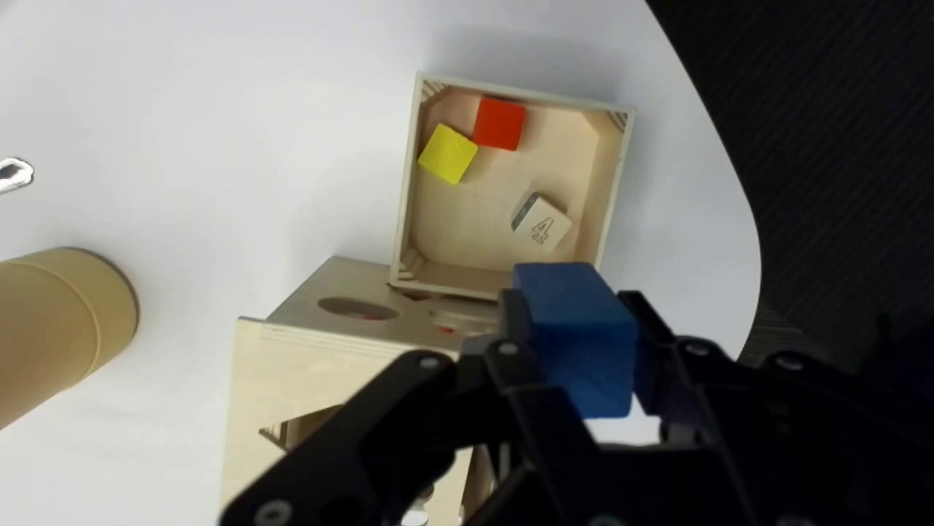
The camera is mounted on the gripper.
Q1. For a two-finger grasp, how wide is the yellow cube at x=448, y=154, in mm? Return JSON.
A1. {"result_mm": 30}

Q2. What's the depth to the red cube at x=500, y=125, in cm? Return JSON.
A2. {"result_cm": 34.8}

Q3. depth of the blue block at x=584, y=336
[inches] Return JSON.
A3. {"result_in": 5.6}

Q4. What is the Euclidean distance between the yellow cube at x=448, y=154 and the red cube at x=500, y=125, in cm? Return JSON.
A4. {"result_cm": 3.9}

